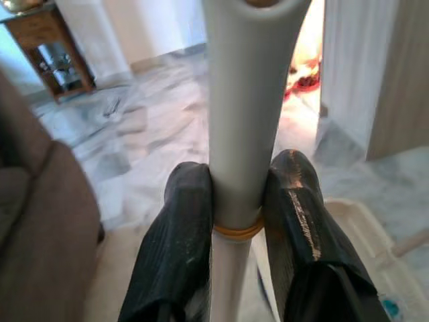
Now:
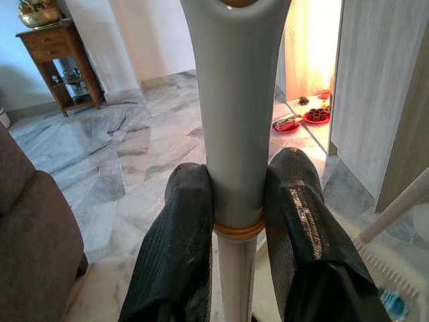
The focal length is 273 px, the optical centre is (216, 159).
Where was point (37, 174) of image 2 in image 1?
[56, 144]
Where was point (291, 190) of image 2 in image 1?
on the gripper
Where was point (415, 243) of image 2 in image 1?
[402, 183]
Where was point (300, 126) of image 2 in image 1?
[291, 93]
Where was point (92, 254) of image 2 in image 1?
[108, 222]
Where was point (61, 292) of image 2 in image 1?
[88, 251]
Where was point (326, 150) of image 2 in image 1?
[317, 113]
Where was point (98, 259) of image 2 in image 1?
[114, 226]
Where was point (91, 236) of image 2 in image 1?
[104, 207]
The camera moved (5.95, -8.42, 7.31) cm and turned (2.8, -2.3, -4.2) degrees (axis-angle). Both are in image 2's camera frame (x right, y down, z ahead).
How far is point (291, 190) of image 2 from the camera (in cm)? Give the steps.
Same point in image 1: it moves with the camera, so can't triangulate
Depth ≈ 8.0 cm
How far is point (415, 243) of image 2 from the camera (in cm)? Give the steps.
Same point in image 1: (402, 183)
Lens distortion: small
With the camera's turn undone = (402, 183) rotated by (-2.8, 2.3, 4.2) degrees = (417, 212)
Disparity in y = 212 - 243 = -31 px
Pixels from centre = 212 - 159 = 53 px
Depth = (focal length * move down - pixels from centre * move ahead) / disparity = (273 * (-8.42) - 53 * 7.31) / (-31) = (-2298.66 - 387.43) / (-31) = -2686.09 / (-31) = 86.6 cm
